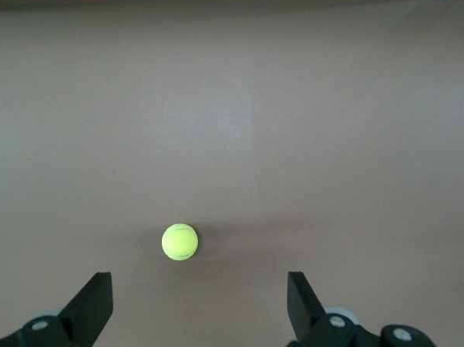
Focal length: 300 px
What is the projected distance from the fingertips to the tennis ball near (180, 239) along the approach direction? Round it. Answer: 35 cm from the fingertips.
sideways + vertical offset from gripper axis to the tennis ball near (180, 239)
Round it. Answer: You'd move 6 cm to the left and 10 cm down.
